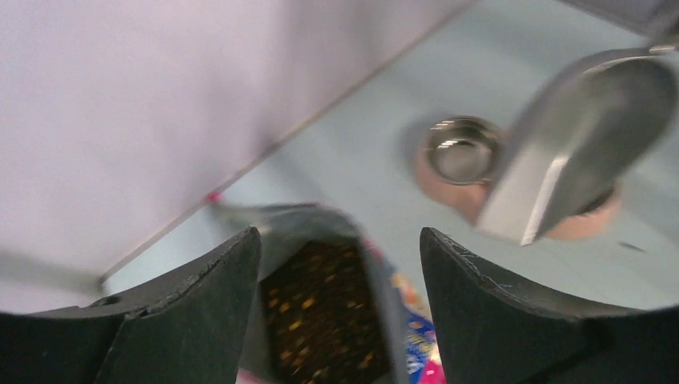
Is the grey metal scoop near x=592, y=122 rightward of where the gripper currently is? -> yes
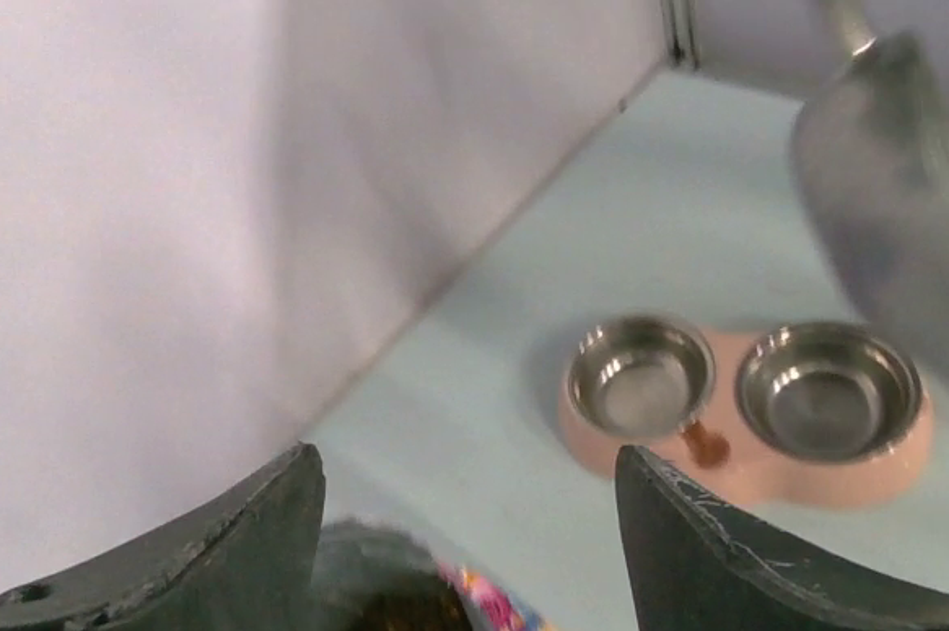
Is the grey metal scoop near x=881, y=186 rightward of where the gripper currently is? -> yes
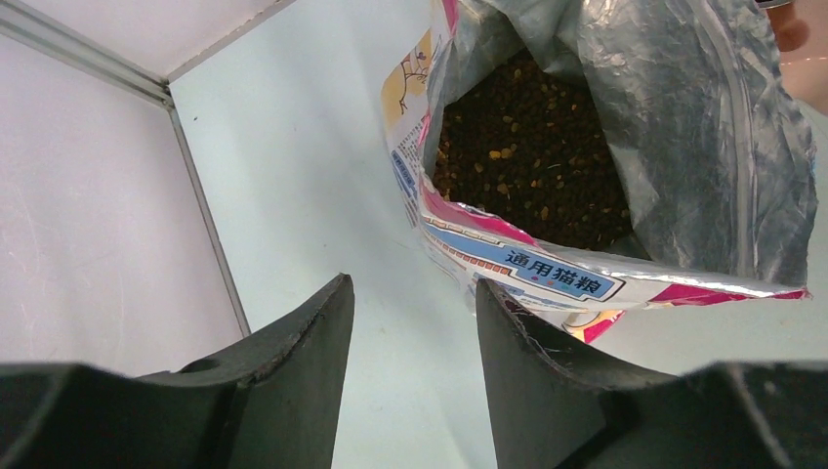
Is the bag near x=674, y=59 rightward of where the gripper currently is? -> yes
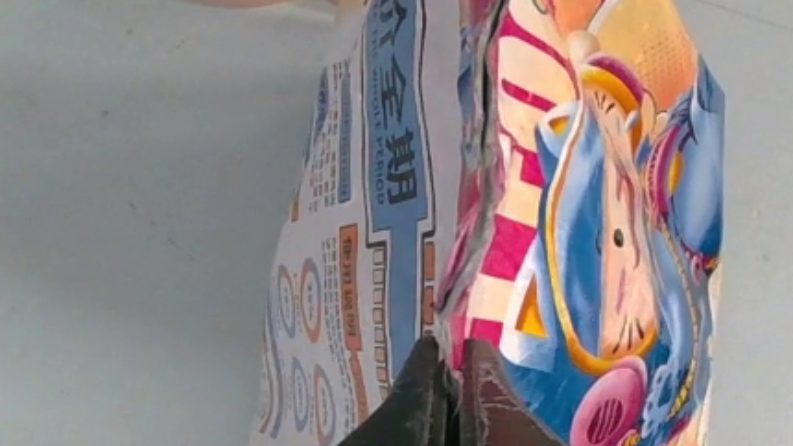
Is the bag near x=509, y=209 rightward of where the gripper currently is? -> yes
